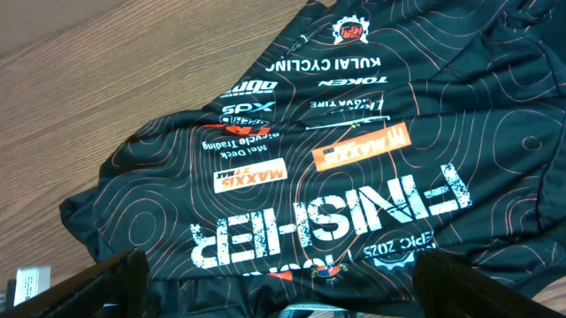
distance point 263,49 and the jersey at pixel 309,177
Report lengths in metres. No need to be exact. It comes to 0.19 m.
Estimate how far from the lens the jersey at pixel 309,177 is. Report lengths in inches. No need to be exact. That's 12 in.
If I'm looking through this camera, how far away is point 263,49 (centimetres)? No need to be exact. I'd say 38 cm.
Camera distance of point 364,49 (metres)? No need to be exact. 0.34 m, roughly.
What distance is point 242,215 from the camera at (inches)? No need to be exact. Estimated at 13 in.
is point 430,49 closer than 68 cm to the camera Yes
